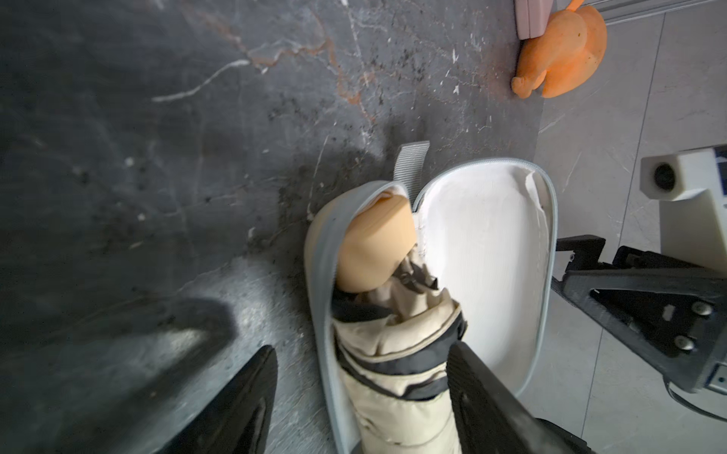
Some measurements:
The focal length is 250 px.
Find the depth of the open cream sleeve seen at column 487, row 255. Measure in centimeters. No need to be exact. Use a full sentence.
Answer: Along the camera's viewing axis, the open cream sleeve seen at column 487, row 255 is 19cm out.
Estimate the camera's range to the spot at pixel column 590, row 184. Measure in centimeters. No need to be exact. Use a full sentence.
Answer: The range from the camera to the spot at pixel column 590, row 184 is 59cm.
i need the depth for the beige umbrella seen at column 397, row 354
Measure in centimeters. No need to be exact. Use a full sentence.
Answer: The beige umbrella seen at column 397, row 354 is at a depth of 10cm.
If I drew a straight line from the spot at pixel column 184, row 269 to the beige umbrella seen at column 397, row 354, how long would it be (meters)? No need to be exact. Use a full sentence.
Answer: As the crow flies, the spot at pixel column 184, row 269 to the beige umbrella seen at column 397, row 354 is 0.08m.
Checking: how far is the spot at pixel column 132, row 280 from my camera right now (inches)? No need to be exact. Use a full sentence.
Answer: The spot at pixel column 132, row 280 appears at a camera distance of 3in.
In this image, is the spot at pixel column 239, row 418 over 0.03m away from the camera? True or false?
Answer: true
